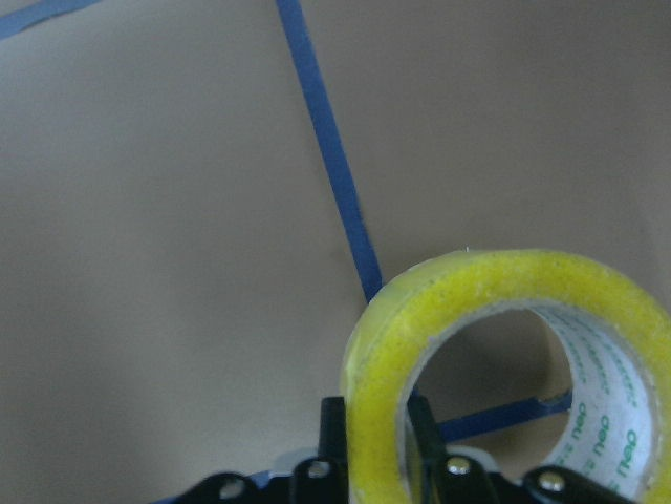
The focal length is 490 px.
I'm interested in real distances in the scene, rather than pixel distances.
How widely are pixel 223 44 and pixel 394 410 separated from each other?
17.0 centimetres

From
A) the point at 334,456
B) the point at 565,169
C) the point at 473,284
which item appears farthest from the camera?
the point at 565,169

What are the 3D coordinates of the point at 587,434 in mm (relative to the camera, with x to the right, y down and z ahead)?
(95, 69, 185)

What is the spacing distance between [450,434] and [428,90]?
0.499 ft

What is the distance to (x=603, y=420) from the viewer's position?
0.177 m

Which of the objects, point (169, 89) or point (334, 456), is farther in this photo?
point (169, 89)

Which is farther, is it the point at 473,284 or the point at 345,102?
the point at 345,102

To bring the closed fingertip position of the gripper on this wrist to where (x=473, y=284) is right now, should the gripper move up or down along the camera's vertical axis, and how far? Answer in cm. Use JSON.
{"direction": "up", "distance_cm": 4.8}

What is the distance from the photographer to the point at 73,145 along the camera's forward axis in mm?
223

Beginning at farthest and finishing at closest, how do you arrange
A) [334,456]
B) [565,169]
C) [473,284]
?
1. [565,169]
2. [473,284]
3. [334,456]

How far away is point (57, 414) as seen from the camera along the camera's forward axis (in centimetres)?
23.1

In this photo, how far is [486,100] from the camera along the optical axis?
21.0 cm

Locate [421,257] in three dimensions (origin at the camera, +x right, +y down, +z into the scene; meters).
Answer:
(0.037, 0.003, 0.216)

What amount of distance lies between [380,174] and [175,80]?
0.331ft

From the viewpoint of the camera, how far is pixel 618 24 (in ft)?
0.673

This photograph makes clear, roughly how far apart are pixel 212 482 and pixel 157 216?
0.145 metres

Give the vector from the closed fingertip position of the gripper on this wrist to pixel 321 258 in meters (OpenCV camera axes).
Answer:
(-0.019, -0.055, 0.059)

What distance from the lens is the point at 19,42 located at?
0.730ft

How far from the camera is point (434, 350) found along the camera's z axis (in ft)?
0.478

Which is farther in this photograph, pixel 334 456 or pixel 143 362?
pixel 143 362

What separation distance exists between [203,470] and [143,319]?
0.250 ft

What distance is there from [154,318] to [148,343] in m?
0.012

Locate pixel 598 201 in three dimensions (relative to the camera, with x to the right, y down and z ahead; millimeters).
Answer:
(112, -22, 210)

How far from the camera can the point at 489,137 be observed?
0.211 metres

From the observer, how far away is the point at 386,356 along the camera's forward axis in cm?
14.5

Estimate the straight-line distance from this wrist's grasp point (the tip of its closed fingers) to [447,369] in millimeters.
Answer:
69

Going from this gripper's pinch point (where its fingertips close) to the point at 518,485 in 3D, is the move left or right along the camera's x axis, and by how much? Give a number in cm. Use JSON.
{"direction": "right", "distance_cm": 2.9}
